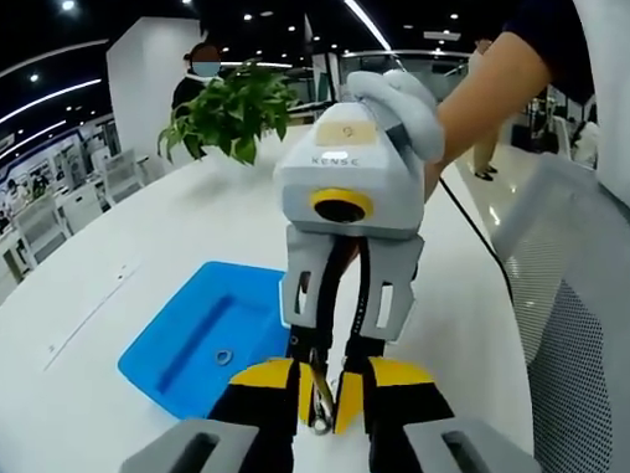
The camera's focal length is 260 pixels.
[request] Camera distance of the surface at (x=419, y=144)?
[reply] 10.3 centimetres
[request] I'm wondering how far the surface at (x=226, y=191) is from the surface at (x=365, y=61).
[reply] 560.2 centimetres
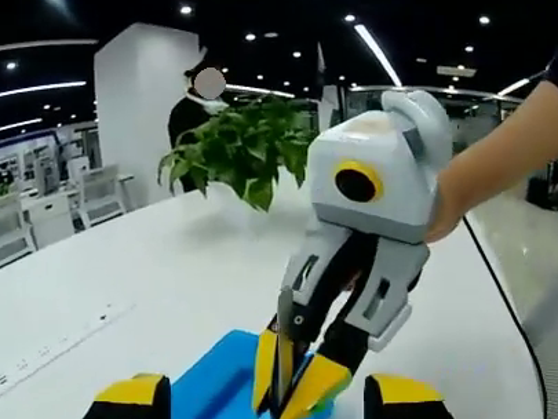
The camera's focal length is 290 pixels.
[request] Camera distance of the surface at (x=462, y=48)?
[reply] 366.3 centimetres
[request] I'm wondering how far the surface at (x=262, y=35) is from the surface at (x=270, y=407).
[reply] 461.5 centimetres
